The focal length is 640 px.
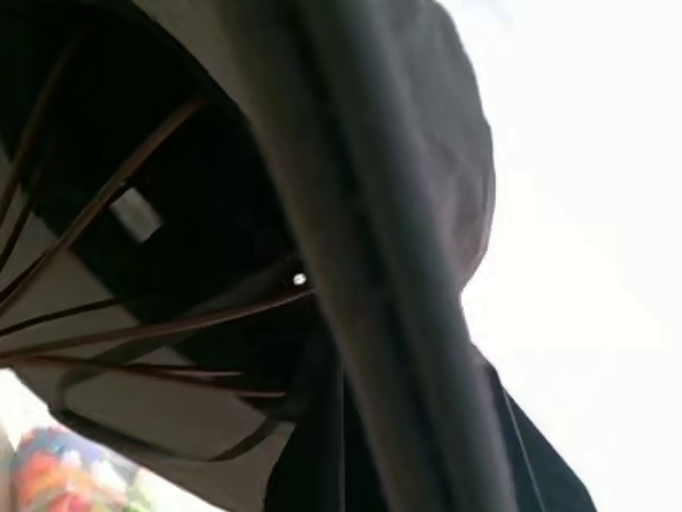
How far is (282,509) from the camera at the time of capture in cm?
6.5

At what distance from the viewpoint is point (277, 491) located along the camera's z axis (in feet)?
0.223

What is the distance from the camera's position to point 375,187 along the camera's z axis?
0.060 metres

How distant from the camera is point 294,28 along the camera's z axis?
5.5 cm

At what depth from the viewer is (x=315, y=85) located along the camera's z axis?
0.055 metres

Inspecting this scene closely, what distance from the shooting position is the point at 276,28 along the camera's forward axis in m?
0.062

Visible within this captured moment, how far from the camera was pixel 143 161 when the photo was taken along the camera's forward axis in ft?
0.423

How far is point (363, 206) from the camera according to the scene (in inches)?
2.40

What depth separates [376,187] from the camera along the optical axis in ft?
0.195
